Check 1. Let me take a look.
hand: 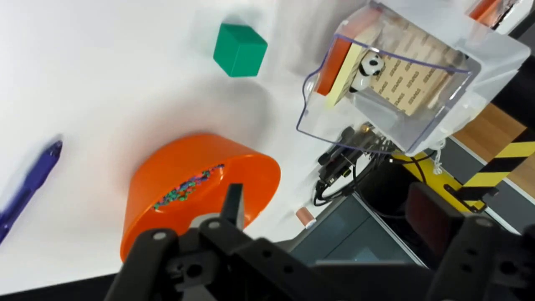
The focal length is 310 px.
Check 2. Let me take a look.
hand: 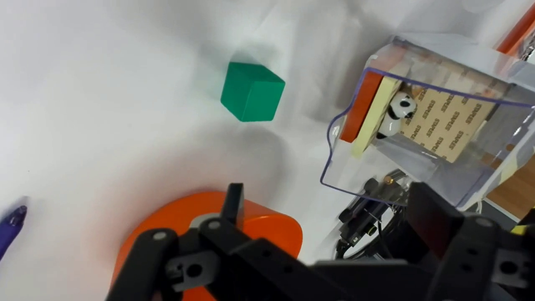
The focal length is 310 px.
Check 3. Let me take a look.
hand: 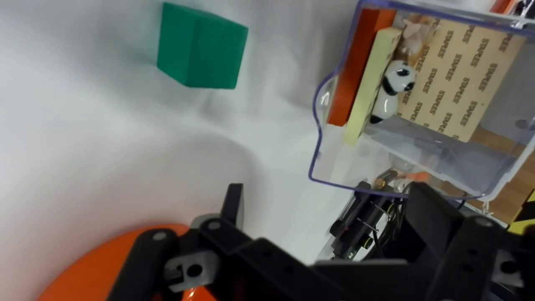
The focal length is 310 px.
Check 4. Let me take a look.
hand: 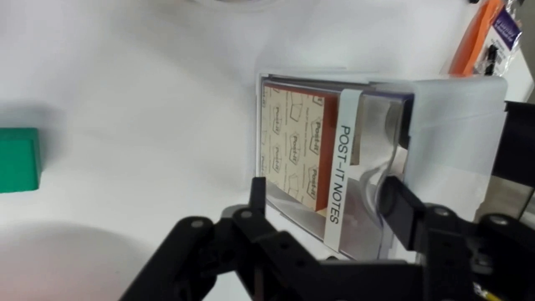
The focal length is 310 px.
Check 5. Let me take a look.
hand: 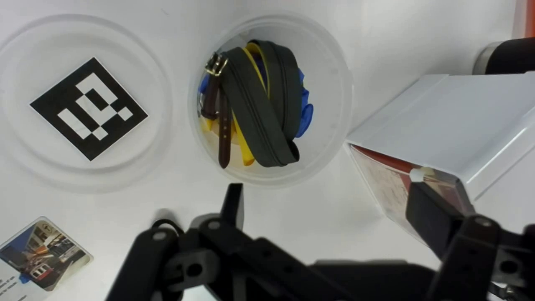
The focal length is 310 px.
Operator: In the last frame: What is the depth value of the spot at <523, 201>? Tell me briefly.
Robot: About 21.9 cm from the camera.
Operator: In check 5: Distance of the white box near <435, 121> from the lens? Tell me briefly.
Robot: Estimated at 25.5 cm.
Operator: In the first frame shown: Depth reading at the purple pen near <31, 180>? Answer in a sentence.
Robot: I'd say 22.6 cm.
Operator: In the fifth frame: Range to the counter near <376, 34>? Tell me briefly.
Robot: Approximately 30.6 cm.
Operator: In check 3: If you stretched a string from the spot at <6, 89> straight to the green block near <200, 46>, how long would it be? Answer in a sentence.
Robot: My estimate is 7.6 cm.
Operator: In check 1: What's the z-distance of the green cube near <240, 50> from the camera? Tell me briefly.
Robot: Roughly 23.2 cm.
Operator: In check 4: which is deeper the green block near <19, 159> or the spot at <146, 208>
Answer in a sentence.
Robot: The spot at <146, 208> lies farther out.
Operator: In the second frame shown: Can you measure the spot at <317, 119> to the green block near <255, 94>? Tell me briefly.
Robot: Best guess: 12.3 cm.
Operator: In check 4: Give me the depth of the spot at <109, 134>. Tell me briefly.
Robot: Somewhere near 21.5 cm.
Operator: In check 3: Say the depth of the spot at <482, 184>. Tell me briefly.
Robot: Depth: 21.3 cm.
